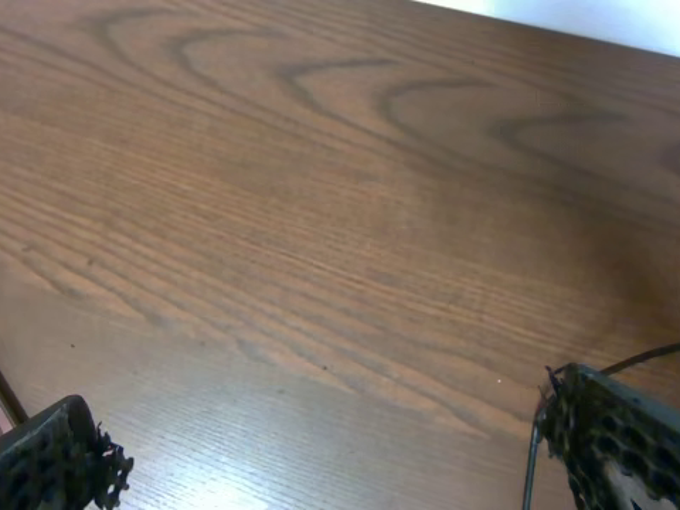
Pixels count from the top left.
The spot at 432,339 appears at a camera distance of 37.2 centimetres.
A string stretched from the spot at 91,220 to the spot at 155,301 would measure 9.6 centimetres.
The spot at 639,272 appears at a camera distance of 38.0 centimetres.
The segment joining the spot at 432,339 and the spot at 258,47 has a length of 30.3 centimetres.
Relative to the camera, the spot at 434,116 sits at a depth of 40.5 centimetres.
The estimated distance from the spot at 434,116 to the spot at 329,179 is 10.7 centimetres.
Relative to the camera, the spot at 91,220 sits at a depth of 39.3 centimetres.
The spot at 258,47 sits 42.0 centimetres from the camera.
